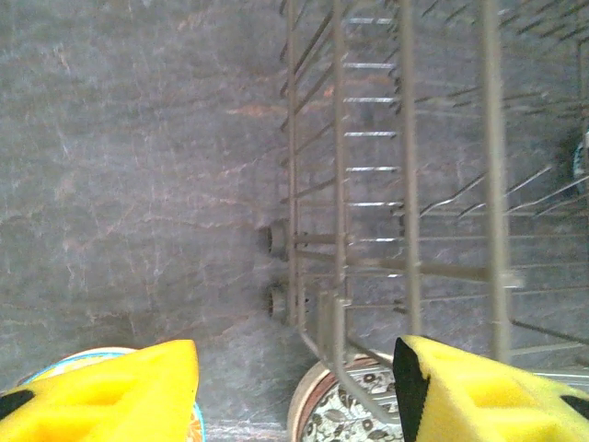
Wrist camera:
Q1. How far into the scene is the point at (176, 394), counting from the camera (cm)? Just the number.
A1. 8.0

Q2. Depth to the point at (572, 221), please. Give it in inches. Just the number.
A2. 16.3

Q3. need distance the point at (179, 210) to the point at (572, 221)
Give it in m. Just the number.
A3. 0.435

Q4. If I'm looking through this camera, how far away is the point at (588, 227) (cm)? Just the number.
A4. 42.0

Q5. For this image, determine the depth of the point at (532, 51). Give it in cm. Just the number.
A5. 41.6

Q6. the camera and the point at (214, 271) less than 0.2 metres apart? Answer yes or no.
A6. No

